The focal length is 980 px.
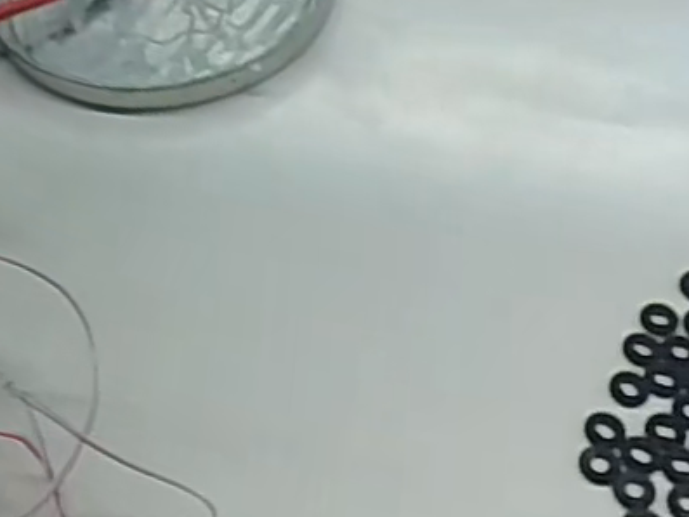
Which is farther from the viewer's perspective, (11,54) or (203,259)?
(11,54)

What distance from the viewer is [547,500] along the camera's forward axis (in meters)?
0.250

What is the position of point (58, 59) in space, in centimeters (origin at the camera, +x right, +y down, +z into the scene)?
(-10.4, -7.2, 35.2)

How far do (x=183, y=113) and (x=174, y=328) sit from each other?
90mm

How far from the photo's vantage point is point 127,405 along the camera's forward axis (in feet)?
0.845

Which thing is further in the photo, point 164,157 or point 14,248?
point 164,157

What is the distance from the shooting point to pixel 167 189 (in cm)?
31.6

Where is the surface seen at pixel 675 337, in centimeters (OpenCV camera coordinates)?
(9.3, 2.2, 27.8)

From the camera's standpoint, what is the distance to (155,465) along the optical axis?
0.245 meters

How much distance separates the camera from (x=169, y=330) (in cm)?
27.8

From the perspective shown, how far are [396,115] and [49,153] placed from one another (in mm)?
116

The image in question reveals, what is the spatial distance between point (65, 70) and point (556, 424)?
209 mm

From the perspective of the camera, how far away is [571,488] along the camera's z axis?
25.2 centimetres

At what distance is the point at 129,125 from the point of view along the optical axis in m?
0.332

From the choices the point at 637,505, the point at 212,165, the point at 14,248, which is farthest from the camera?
the point at 212,165

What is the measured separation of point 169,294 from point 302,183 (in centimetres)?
6.2

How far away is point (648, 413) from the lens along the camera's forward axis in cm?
26.4

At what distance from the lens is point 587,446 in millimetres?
258

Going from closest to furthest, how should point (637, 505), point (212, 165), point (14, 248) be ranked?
point (637, 505), point (14, 248), point (212, 165)

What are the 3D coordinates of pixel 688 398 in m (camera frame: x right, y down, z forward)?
(0.092, 0.037, 0.267)

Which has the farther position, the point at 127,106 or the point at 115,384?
the point at 127,106

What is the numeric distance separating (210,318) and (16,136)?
99 mm

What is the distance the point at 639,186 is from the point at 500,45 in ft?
0.241
